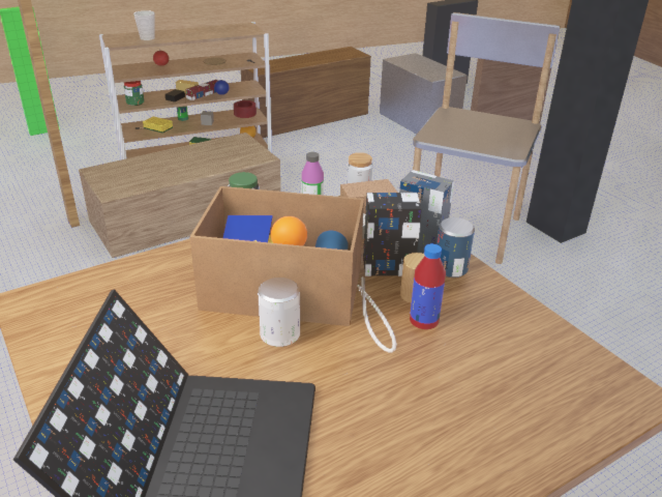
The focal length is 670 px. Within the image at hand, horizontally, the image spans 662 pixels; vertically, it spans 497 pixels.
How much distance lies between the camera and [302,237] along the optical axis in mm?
1270

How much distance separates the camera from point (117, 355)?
99.9 cm

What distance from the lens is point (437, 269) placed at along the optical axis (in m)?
1.21

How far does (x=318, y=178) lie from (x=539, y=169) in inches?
61.12

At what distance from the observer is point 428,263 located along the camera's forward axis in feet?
3.96

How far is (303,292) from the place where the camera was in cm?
124.9

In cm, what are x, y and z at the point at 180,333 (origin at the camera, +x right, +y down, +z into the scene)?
(-28.2, 16.0, 125.0)

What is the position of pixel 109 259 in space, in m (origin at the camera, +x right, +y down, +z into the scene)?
(-0.886, 0.043, 2.662)

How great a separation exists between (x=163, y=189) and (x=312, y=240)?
4.568 feet

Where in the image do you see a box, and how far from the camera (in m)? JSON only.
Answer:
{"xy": [390, 232], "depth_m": 1.358}

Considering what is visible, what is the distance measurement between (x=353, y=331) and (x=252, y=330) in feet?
0.62

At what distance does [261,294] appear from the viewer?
1178 millimetres

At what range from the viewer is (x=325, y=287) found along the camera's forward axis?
4.052 feet

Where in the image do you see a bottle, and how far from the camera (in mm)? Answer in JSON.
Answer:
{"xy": [427, 289], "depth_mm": 1222}

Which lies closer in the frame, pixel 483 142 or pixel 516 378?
pixel 516 378

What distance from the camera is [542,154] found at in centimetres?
277.2

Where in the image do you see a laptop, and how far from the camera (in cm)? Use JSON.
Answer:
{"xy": [163, 424], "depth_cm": 103.5}

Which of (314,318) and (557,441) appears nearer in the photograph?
(557,441)

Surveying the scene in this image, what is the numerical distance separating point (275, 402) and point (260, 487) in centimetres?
16.5
